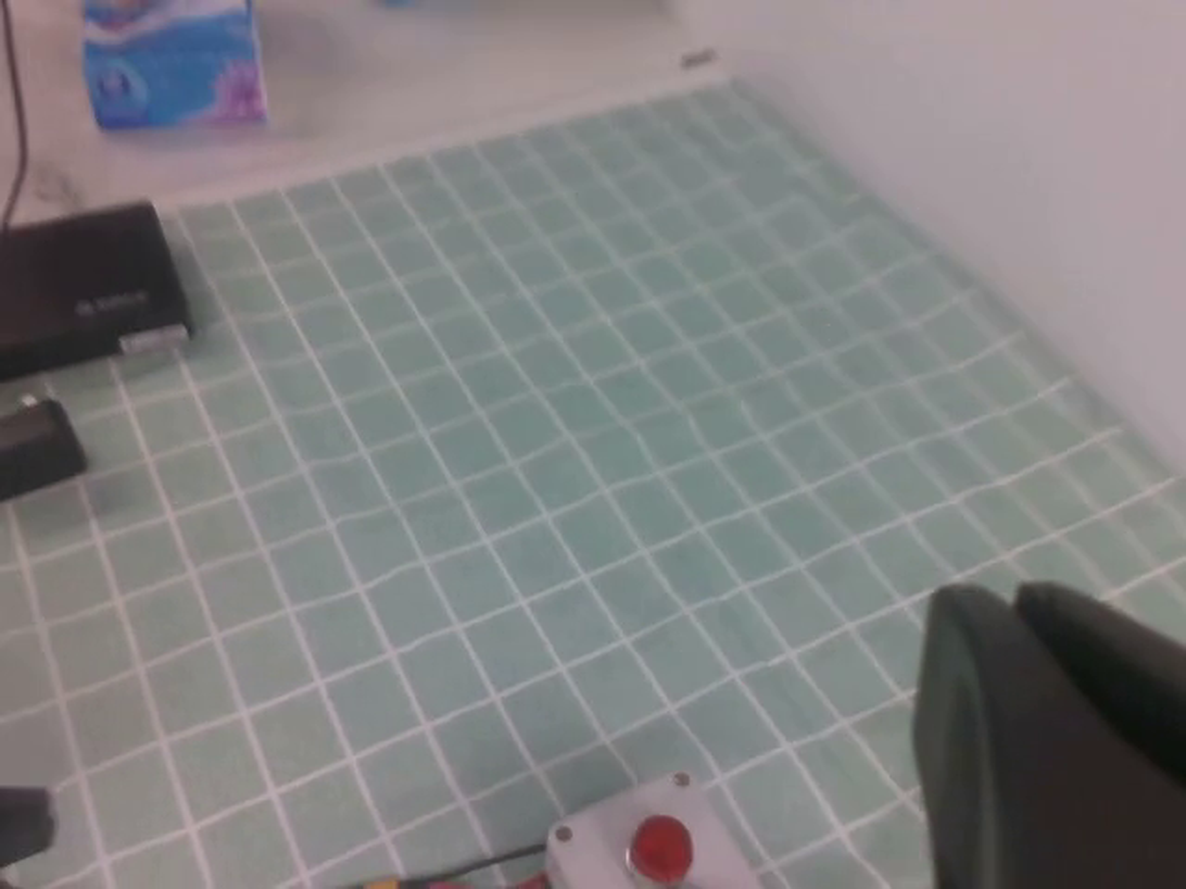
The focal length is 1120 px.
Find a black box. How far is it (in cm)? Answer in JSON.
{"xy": [84, 289], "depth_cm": 75.0}
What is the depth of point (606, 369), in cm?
77.3
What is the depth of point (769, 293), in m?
0.840
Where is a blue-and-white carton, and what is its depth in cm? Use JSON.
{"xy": [173, 56], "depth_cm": 92.3}
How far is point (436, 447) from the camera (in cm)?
71.3
